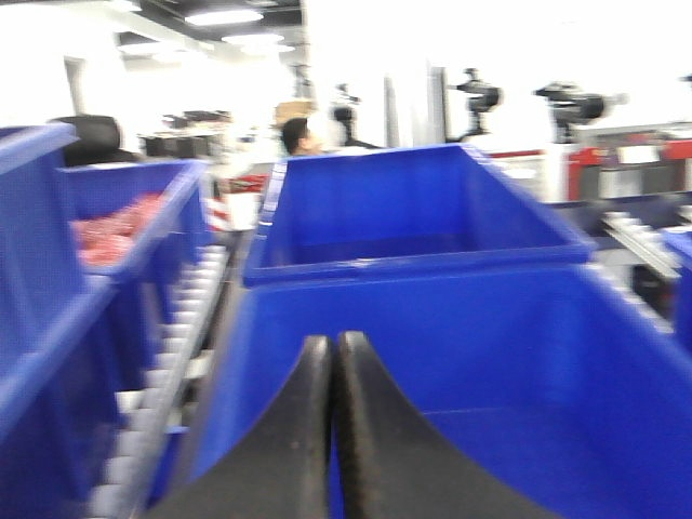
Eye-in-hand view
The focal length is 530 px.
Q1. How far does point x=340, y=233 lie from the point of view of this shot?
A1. approx. 0.97 m

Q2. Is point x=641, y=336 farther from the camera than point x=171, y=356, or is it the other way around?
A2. point x=171, y=356

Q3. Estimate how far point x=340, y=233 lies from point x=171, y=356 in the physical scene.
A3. approx. 0.38 m

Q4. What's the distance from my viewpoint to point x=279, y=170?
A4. approx. 0.92 m

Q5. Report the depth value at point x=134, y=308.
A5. approx. 0.62 m

